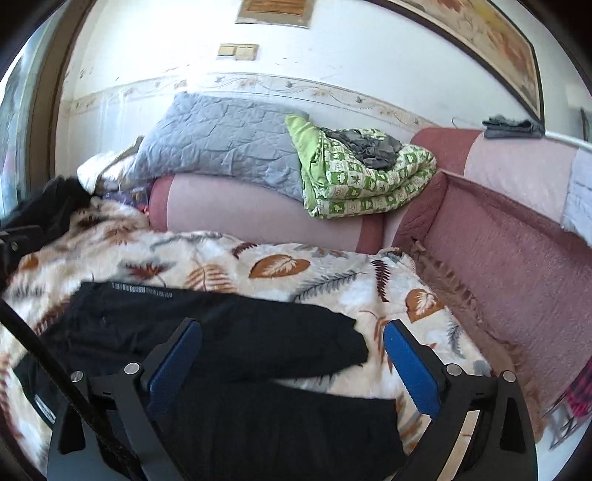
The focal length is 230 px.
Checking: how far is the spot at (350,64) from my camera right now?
67.9 cm.
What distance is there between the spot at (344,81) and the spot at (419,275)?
79.8 cm.
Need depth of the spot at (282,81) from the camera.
70.8 cm.
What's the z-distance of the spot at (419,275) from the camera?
61.2 cm.
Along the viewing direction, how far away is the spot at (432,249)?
65.8 cm.
